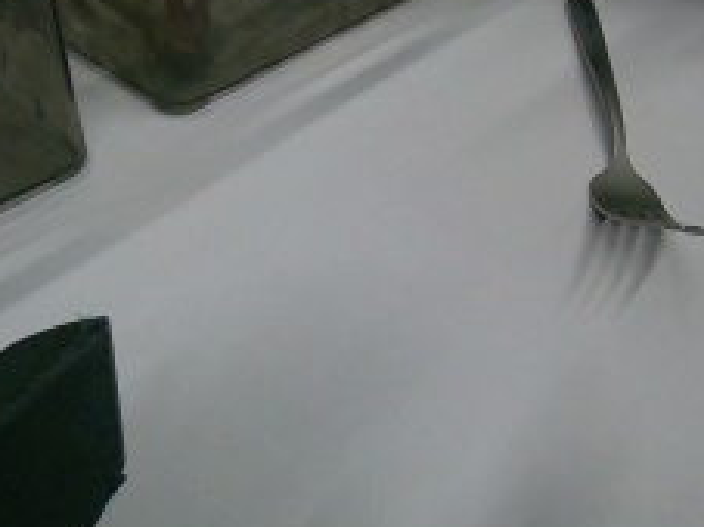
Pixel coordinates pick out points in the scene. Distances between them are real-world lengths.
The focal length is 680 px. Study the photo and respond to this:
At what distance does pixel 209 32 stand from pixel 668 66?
195mm

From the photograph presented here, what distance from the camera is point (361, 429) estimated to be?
0.15 m

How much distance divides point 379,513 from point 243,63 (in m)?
0.16

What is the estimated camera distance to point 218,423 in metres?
0.15

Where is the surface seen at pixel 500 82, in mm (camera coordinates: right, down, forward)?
(58, -71, 266)

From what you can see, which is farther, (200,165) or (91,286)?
(200,165)

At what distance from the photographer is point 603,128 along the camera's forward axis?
9.86 inches

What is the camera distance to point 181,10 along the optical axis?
0.677 ft

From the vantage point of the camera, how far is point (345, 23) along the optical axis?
0.27m

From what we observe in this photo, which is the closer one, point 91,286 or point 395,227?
point 91,286

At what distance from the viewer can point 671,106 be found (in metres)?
0.27

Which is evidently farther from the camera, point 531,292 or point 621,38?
point 621,38

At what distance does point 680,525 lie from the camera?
14.3cm

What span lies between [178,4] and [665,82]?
19.6 centimetres

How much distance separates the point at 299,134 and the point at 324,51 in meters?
0.06

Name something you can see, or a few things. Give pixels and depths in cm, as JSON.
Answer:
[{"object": "silver metal fork", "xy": [618, 162], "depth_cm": 23.4}]

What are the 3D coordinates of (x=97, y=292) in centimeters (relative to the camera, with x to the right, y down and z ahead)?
(-6.5, 0.8, 17.4)

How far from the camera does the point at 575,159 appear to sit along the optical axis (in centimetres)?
23.5
